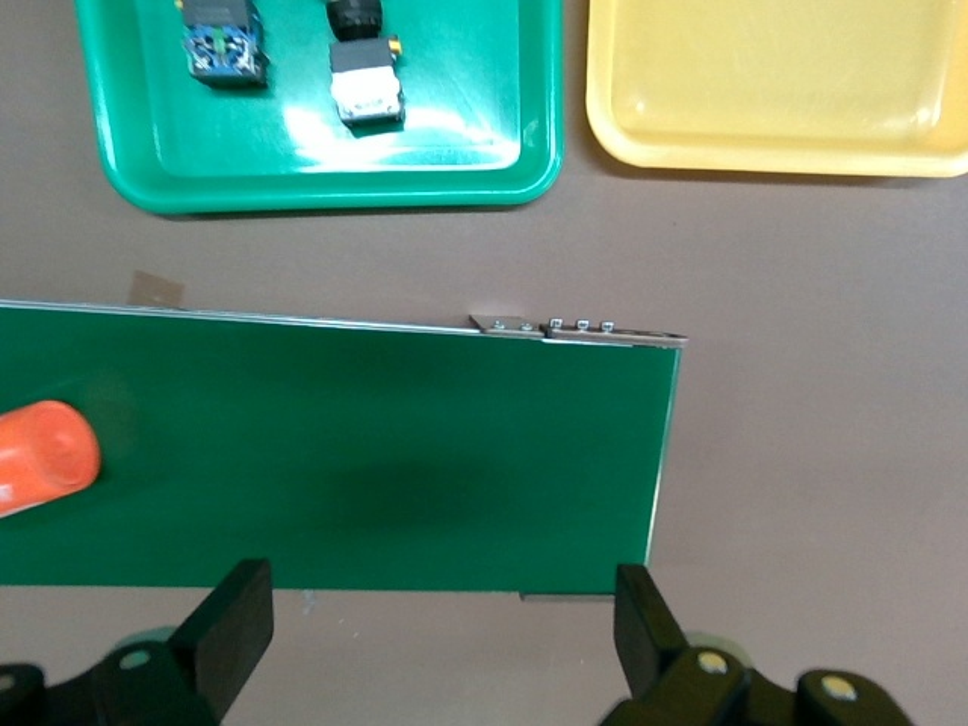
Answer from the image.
**What side-to-side motion aligns the claw with the green tray at [189, 147]?**
Close to 0.159 m to the left.

**Forward distance along the gripper's axis, fingertips to the yellow tray at [811, 86]?**
I'd say 0.223 m.

**Calculate the gripper-frame translation, excluding approach, that aligns the gripper with the yellow tray at [811, 86].**
Move the gripper 0.215 m to the right and 0.210 m up.

**From where this photo was taken, how far away is the green tray at [189, 147]?**
0.335 m, roughly.

**Give the vertical distance between the gripper's pointing direction and the green tray at [189, 147] in the hand-mounted camera view.**
Go 0.165 m up.

